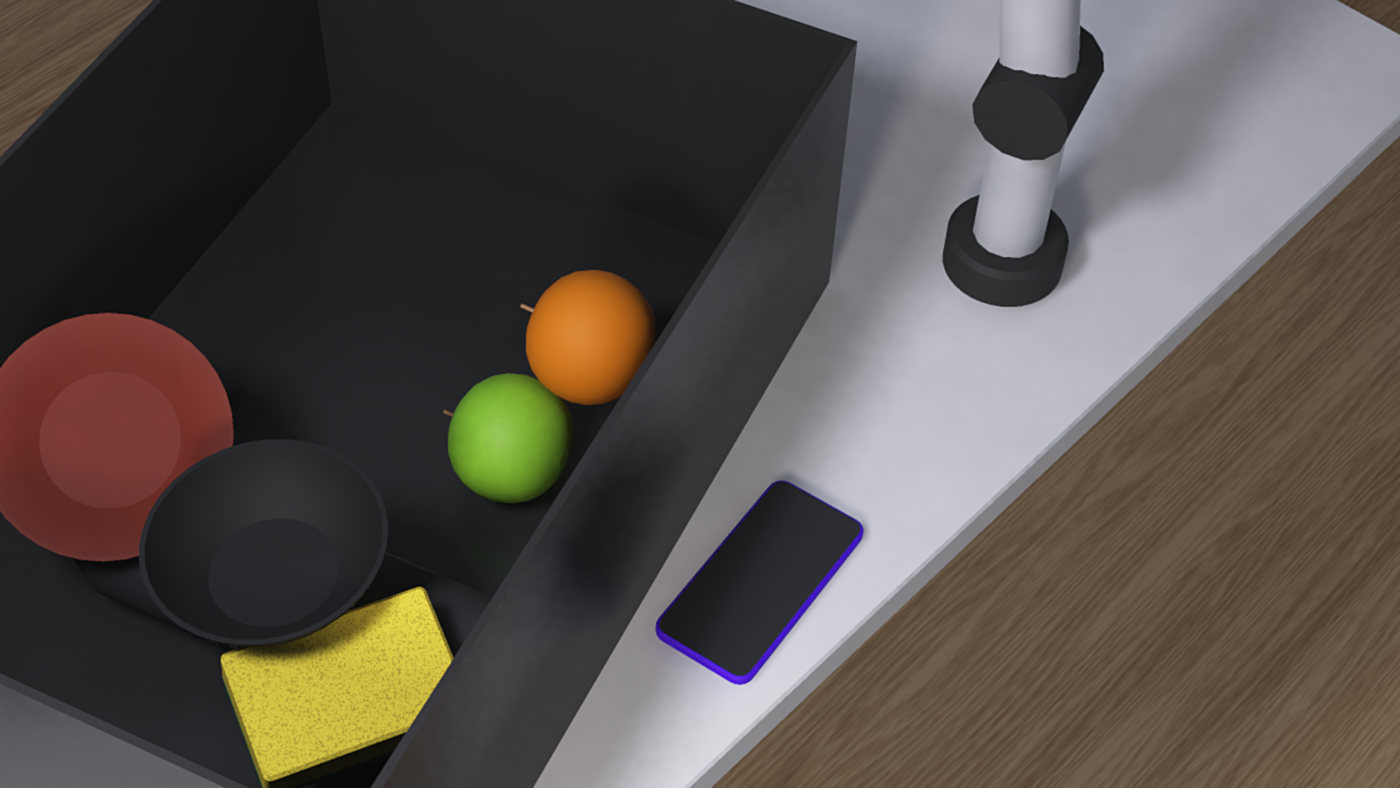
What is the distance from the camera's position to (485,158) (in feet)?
5.035

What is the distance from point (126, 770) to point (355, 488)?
0.219 m

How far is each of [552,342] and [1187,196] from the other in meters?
0.524

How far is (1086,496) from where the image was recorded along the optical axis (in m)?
2.491

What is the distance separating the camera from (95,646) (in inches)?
49.95

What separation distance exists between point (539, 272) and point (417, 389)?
130 mm

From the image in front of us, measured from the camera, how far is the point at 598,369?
1276 mm

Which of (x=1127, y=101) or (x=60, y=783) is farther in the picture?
(x=1127, y=101)

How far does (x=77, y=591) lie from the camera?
129.3 cm

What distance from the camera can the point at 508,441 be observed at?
4.219ft

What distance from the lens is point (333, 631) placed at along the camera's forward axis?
1.138 meters

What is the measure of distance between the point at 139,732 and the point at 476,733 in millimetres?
261

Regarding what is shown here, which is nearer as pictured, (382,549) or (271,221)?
(382,549)

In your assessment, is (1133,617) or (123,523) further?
(1133,617)

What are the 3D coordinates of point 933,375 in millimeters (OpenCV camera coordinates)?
(156, -12, 1425)

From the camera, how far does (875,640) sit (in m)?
2.357

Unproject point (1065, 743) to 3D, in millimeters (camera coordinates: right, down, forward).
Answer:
(391, 374, 2283)
